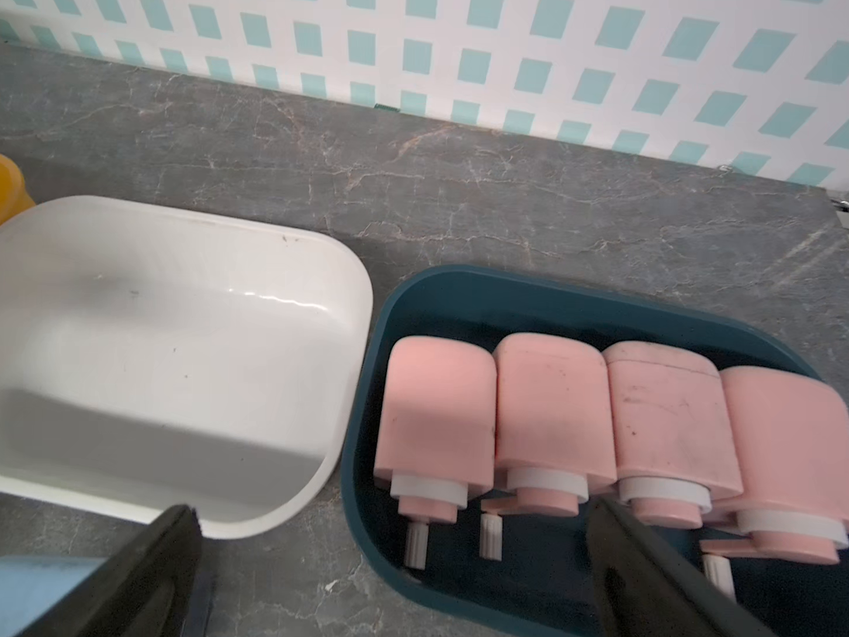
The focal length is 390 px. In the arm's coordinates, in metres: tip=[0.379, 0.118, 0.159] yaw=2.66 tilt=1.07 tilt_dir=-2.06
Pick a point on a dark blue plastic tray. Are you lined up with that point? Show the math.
Dark blue plastic tray: at (843, 610)
Going straight down, the gripper lands at: (385, 563)
Offset right in the picture ~ 0.209 m
Offset up in the picture ~ -0.014 m
Picture right, in the arm's axes = (cos(yaw), sin(yaw)) = (cos(2.66), sin(2.66)) = (-0.886, 0.463)
Picture up, in the arm's axes = (-sin(yaw), cos(yaw)) = (-0.463, -0.886)
Move = offset right * picture right + offset up * picture up = 0.209 * (-0.886, 0.463) + (-0.014) * (-0.463, -0.886) = (-0.179, 0.109) m
Target = tip + move = (0.379, 0.118) + (-0.179, 0.109) = (0.200, 0.227) m
Length of the move = sqrt((-0.179)**2 + 0.109**2) = 0.210 m
Lined up (within 0.02 m)? 0.210 >= 0.02, so no
